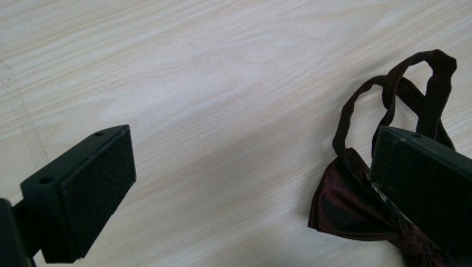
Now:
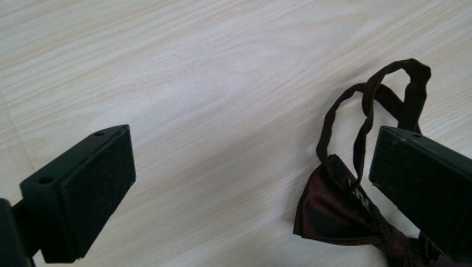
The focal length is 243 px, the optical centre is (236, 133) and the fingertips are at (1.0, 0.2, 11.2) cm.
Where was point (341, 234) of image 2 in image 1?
[357, 228]
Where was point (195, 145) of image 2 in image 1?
[208, 135]
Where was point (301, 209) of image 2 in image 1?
[316, 203]
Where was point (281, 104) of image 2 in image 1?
[297, 95]
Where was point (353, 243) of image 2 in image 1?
[369, 238]
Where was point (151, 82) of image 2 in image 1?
[166, 71]
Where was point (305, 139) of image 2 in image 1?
[321, 131]
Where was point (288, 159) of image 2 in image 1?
[304, 152]
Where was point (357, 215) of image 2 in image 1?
[375, 210]
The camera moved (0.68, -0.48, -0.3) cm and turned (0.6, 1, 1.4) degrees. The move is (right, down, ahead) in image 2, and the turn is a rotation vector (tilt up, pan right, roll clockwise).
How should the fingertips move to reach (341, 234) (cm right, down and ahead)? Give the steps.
Match in image 1: (357, 228)
Lens distortion: small
With the camera's turn undone = (357, 228) rotated by (-0.6, -1, -1.4) degrees = (355, 227)
Disparity in x = 355 - 341 = 14 px
Pixels from centre = 355 - 236 = 119 px
Depth = (focal length × move right - pixels from centre × move ahead) / disparity = (243 × 0.68 - 119 × (-0.3)) / 14 = (165.24 - (-35.7)) / 14 = 200.94 / 14 = 14.4 cm
Right of the camera = (x - centre x) × depth / focal length = (341 - 236) × 14.4 / 243 = 6.2 cm
Down from the camera = (y - centre y) × depth / focal length = (234 - 133) × 14.4 / 243 = 6.0 cm
From the fingertips = (right, down, depth) - fingertips = (6.2, 6.0, 14.4) - (1.0, 0.2, 11.2) = (5.2, 5.8, 3.2) cm
Would the fingertips close on that exact spot? no
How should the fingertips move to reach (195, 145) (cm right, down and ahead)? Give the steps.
Match in image 1: (208, 135)
Lens distortion: small
With the camera's turn undone = (208, 135) rotated by (-0.6, -1, -1.4) degrees = (204, 138)
Disparity in x = 204 - 195 = 9 px, too small to triangulate
Depth ≈ 16.6 cm
Right of the camera = (x - centre x) × depth / focal length = (195 - 236) × 16.6 / 243 = -2.8 cm
Down from the camera = (y - centre y) × depth / focal length = (145 - 133) × 16.6 / 243 = 0.8 cm
From the fingertips = (right, down, depth) - fingertips = (-2.8, 0.8, 16.6) - (1.0, 0.2, 11.2) = (-3.8, 0.6, 5.4) cm
Would the fingertips close on that exact spot? no
